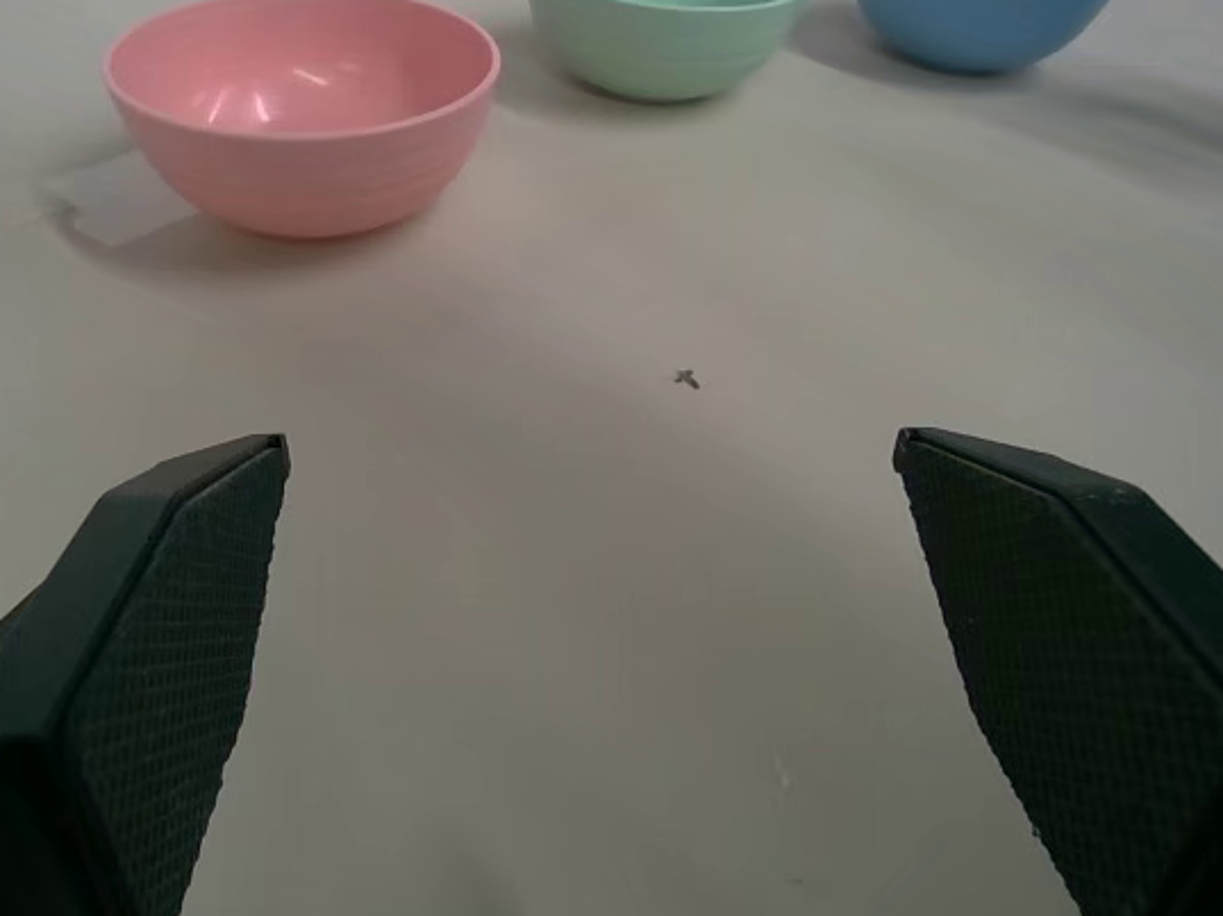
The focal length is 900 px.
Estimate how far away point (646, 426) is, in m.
0.245
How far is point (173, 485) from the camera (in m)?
0.079
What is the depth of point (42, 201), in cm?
32.1
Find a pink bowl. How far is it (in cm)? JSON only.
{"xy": [308, 112], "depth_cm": 35.4}
